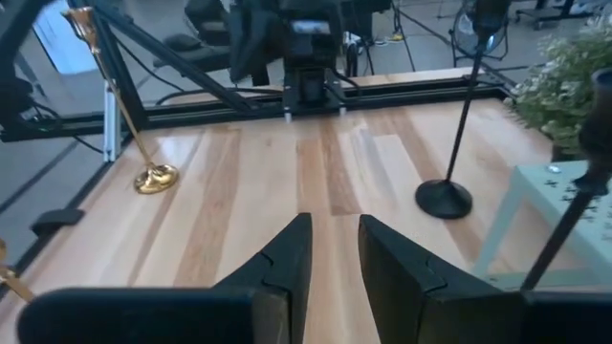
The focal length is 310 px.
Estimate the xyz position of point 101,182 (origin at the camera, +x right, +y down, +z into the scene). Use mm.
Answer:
(-327, 13, 497)

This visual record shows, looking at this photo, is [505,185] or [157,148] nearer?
[505,185]

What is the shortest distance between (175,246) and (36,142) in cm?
49.0

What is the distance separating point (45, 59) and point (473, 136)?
444.9cm

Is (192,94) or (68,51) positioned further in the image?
(68,51)

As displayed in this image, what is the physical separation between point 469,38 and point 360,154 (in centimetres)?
326.9

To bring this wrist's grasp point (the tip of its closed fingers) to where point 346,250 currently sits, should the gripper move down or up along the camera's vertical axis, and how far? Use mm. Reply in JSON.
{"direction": "down", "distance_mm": 66}

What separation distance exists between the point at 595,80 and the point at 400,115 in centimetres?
49.0

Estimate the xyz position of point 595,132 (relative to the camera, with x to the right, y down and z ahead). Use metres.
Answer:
(0.101, -0.014, 0.108)

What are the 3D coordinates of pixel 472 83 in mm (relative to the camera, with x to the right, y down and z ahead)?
(159, -86, 295)

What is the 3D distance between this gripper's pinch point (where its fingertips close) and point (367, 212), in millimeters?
286

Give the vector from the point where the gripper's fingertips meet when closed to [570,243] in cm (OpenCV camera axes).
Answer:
(14.0, 2.1, 6.7)

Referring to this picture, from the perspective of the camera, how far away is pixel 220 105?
2.123ft

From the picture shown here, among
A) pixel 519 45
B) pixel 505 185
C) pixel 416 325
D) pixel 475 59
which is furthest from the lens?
pixel 519 45

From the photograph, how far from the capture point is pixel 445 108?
590 mm

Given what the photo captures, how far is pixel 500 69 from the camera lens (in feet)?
9.27

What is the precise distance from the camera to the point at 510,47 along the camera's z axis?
326.1cm

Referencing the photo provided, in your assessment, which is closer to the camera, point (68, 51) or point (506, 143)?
point (506, 143)

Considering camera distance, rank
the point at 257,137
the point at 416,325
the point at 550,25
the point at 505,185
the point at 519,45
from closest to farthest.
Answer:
the point at 416,325, the point at 505,185, the point at 257,137, the point at 519,45, the point at 550,25

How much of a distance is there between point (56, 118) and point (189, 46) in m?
0.35

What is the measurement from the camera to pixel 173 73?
75.8cm

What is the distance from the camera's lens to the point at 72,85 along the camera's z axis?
3126mm

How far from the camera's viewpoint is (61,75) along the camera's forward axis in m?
3.43

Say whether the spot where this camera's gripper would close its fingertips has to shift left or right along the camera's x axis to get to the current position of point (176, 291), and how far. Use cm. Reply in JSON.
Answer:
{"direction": "left", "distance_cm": 2.6}

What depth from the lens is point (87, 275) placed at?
347 mm

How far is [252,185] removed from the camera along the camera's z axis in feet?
1.48

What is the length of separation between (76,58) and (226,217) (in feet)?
13.72
